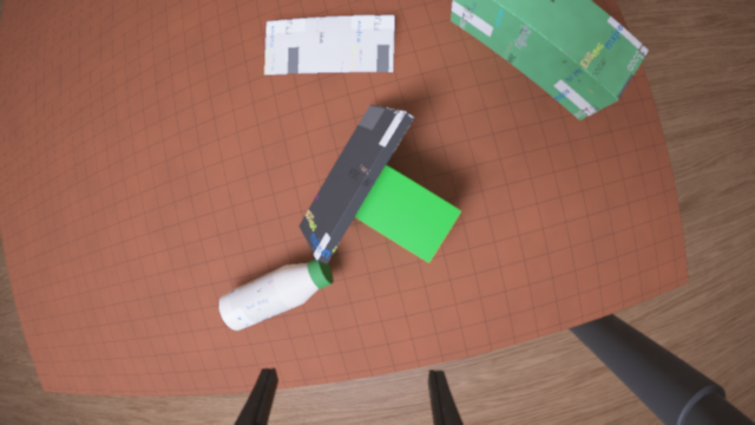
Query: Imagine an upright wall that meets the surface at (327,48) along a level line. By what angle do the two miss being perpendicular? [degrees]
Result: 11
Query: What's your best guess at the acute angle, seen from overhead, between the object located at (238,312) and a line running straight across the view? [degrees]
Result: 25
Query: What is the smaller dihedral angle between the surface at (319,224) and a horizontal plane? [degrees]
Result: 55
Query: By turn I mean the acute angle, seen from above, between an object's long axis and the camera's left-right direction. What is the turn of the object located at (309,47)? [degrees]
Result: 3
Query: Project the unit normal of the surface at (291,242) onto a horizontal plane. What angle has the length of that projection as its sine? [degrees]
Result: 0
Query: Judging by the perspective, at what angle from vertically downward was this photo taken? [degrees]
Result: 8
